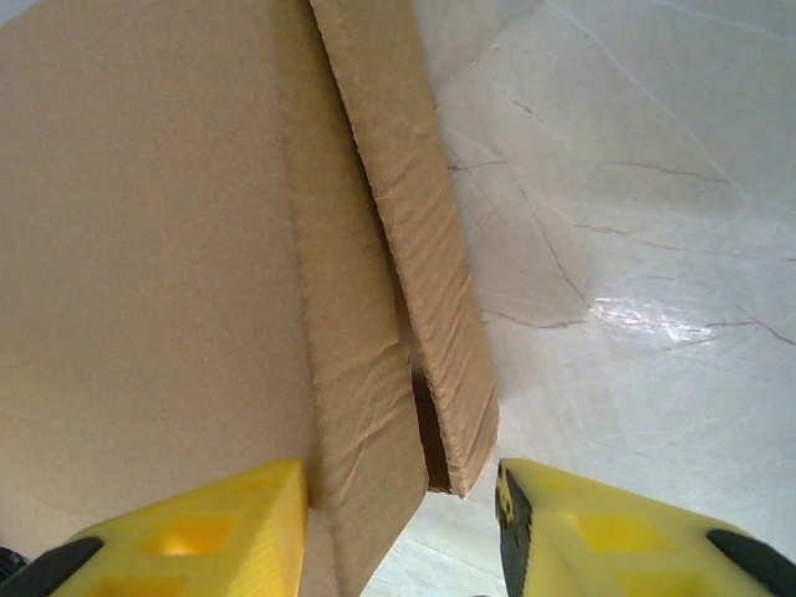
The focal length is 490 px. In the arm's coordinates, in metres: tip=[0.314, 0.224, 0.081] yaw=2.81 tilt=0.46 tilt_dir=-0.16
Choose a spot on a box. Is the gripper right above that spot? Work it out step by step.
Box: pixel (200, 328)
Going straight down, the gripper lands at: (492, 322)
Error right in the picture ≈ -0.061 m
Error up in the picture ≈ 0.011 m
Picture right, in the arm's axes = (cos(yaw), sin(yaw)) = (cos(2.81), sin(2.81)) = (-0.946, 0.326)
Picture up, in the arm's axes = (-sin(yaw), cos(yaw)) = (-0.326, -0.946)
Move = error right × picture right + error up × picture up = -0.061 × (-0.946, 0.326) + 0.011 × (-0.326, -0.946) = (0.054, -0.030) m
New position = tip + move = (0.314, 0.224) + (0.054, -0.030) = (0.368, 0.194) m
Length of the move = √(0.054² + (-0.030)²) = 0.062 m
Lined up (within 0.02 m)? 0.062 ≥ 0.02, so no
